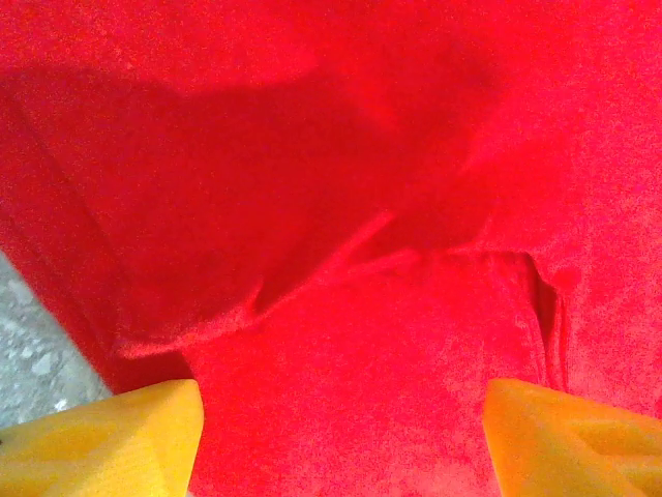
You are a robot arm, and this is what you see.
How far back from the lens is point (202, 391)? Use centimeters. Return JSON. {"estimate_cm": 9.8}
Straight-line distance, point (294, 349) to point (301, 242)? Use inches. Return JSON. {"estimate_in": 1.1}
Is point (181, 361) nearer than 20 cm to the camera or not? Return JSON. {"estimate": true}
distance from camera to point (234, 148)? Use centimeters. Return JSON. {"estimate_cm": 8.8}
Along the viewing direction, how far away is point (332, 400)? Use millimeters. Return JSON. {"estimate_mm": 110}
